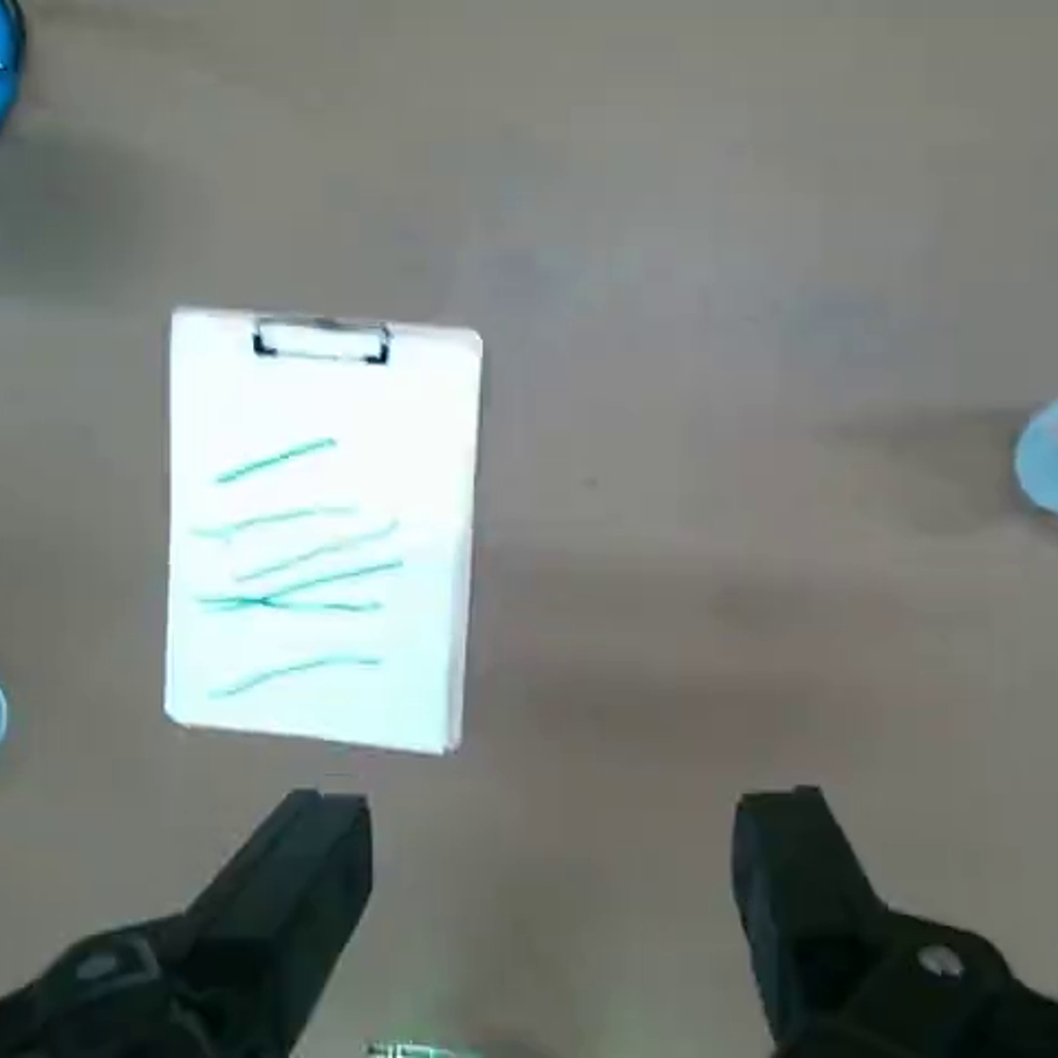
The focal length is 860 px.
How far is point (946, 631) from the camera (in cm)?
61.9
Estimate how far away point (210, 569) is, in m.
0.627
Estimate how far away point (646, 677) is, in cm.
63.1
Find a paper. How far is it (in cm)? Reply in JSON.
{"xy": [320, 472], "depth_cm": 61.1}
